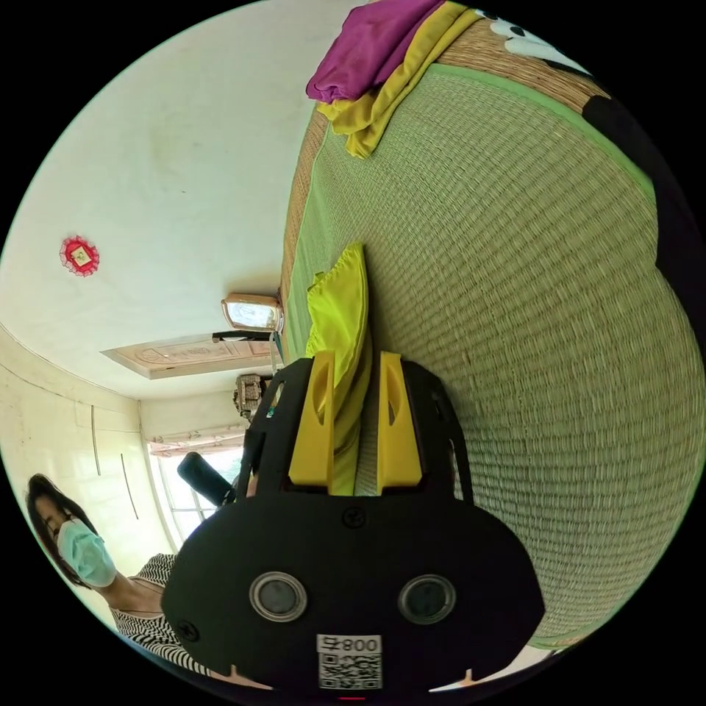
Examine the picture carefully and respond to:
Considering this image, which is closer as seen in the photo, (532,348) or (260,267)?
(532,348)

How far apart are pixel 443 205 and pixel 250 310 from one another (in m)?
1.48

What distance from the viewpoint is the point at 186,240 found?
704 millimetres

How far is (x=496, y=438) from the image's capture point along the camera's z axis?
0.11m

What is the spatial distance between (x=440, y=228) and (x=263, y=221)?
1.00m

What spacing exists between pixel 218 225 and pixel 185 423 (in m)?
3.95

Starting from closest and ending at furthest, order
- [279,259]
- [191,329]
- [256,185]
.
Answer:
[256,185] → [279,259] → [191,329]

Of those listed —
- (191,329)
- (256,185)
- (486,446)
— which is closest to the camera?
(486,446)

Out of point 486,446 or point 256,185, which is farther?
point 256,185

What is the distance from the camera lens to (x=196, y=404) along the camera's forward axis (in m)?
3.18

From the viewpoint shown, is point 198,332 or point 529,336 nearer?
point 529,336

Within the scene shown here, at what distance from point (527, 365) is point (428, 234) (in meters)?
0.12

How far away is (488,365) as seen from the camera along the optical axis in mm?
114

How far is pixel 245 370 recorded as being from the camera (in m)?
2.78

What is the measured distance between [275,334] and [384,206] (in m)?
1.68

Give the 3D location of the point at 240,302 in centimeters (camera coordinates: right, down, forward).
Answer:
(-75.9, -37.4, 121.1)

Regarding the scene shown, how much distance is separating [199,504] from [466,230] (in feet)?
17.36

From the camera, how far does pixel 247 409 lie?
9.066 feet

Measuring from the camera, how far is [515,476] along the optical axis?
0.303 ft

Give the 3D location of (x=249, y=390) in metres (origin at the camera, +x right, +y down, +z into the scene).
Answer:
(-1.601, 0.484, 2.852)

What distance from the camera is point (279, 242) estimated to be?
0.95 m

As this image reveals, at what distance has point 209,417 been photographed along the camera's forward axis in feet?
10.61

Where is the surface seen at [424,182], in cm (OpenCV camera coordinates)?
(6.0, -15.2, 13.1)
